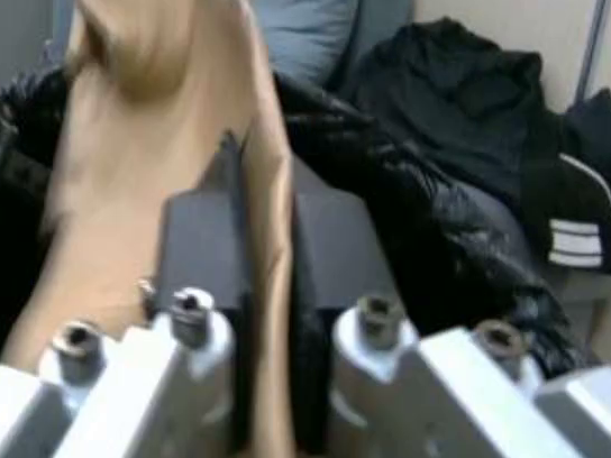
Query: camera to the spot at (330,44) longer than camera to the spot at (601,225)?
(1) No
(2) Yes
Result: 2
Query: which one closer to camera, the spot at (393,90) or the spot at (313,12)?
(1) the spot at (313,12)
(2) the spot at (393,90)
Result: 2
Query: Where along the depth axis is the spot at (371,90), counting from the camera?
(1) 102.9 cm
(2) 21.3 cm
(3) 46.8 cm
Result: 1
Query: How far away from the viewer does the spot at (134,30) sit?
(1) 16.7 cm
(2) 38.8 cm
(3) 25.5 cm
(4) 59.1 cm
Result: 1
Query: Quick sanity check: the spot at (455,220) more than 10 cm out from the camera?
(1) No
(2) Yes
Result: 2
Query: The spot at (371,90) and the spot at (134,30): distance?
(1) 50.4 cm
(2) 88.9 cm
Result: 2
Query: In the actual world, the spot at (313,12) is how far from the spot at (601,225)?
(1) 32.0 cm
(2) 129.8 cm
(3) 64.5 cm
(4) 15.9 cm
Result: 3
